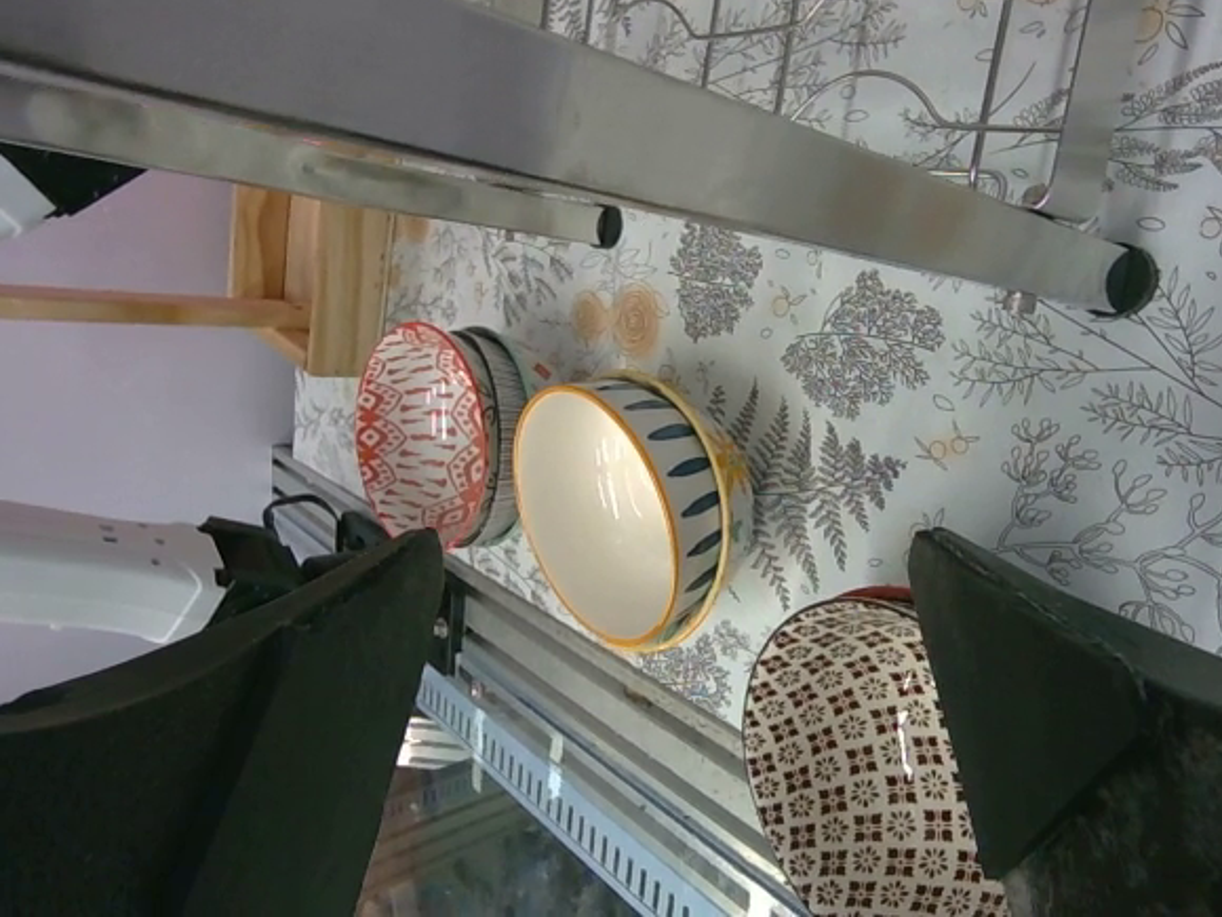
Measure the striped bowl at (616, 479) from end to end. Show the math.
Real size: about 11.1 cm
Opposite edges: (598, 380), (647, 650)
Size in pixels = sqrt((647 - 598)^2 + (650 - 380)^2) = 274 px
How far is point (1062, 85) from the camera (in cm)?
27.1
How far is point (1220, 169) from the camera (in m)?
0.239
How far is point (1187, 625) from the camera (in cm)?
24.9
